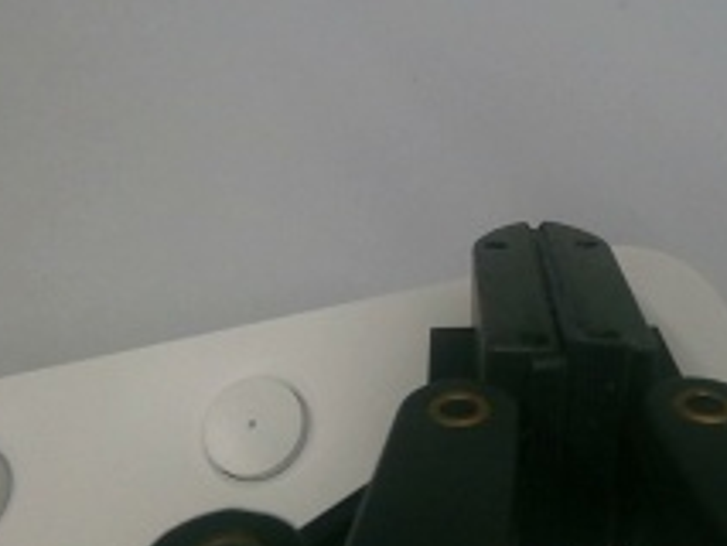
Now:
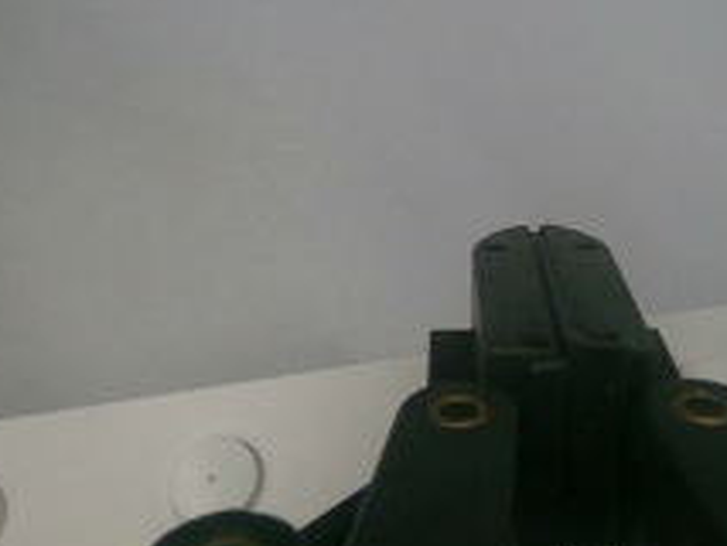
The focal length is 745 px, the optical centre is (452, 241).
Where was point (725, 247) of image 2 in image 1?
[582, 193]
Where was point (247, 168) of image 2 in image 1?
[59, 137]
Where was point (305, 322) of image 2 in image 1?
[116, 303]
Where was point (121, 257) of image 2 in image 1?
out of view
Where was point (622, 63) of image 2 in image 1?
[477, 2]
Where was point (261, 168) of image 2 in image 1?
[74, 136]
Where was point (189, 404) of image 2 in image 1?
out of view
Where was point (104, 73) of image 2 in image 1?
out of view
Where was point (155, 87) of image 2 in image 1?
out of view
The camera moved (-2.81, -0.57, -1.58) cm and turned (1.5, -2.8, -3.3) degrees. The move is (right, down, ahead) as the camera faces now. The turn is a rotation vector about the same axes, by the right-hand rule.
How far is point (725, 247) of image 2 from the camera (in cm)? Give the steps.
In image 1: (582, 193)
Lens distortion: small
Corrected for the turn = (582, 193) rotated by (-1.5, 2.8, 3.3) degrees = (622, 221)
Disparity in x = 622 - 725 = -103 px
Pixels from centre = 622 - 452 = 170 px
Depth = (focal length · move right - pixels from centre · move ahead) / disparity = (745 · (-2.81) - 170 · (-1.58)) / (-103) = (-2093.45 - (-268.6)) / (-103) = -1824.85 / (-103) = 17.7 cm
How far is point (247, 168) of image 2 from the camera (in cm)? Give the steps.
In image 1: (59, 137)
Lens distortion: small
Corrected for the turn = (59, 137) rotated by (-1.5, 2.8, 3.3) degrees = (112, 138)
Disparity in x = 112 - 247 = -135 px
Pixels from centre = 112 - 452 = -340 px
Depth = (focal length · move right - pixels from centre · move ahead) / disparity = (745 · (-2.81) - (-340) · (-1.58)) / (-135) = (-2093.45 - 537.2) / (-135) = -2630.65 / (-135) = 19.5 cm
